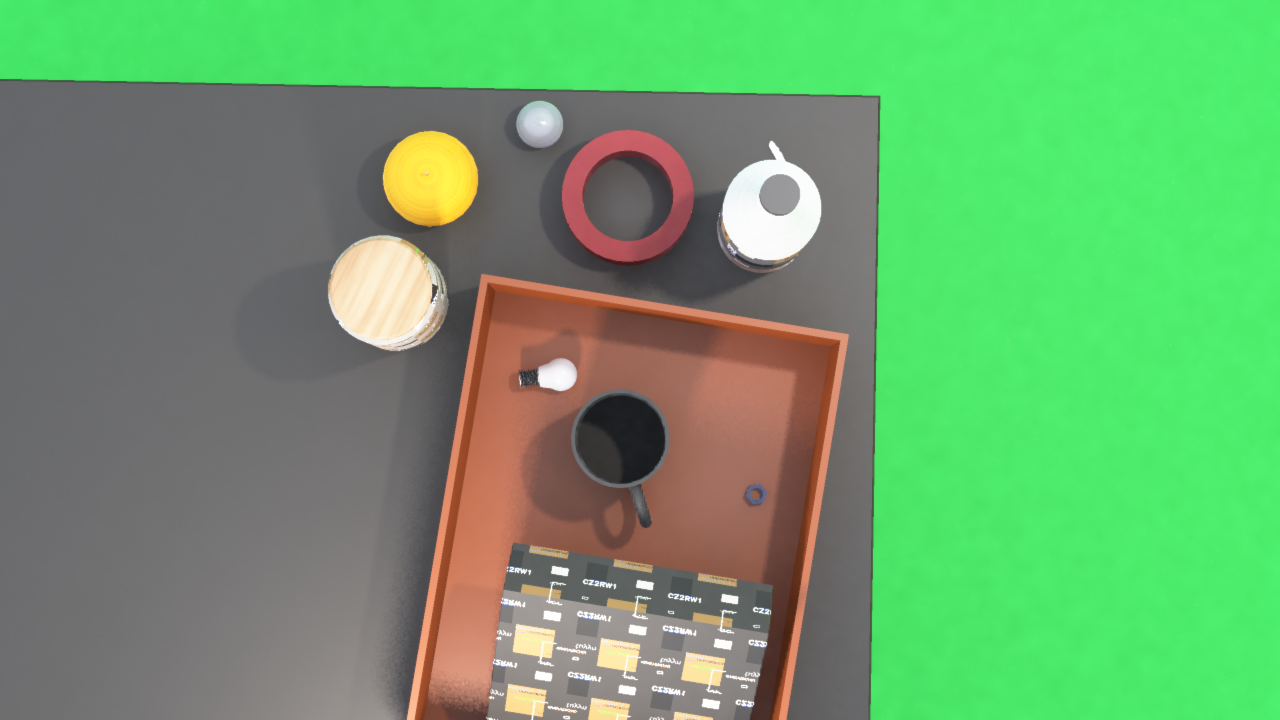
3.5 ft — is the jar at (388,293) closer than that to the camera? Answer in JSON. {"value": false}
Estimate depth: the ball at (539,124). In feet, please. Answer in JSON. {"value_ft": 7}
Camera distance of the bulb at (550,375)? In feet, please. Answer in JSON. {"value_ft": 7}
